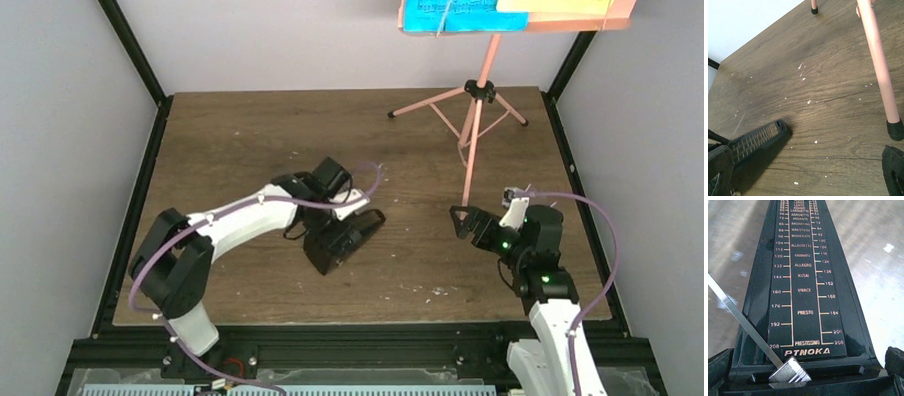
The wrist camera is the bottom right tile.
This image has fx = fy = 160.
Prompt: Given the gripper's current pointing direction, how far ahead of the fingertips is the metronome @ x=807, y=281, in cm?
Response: 3.3 cm more.

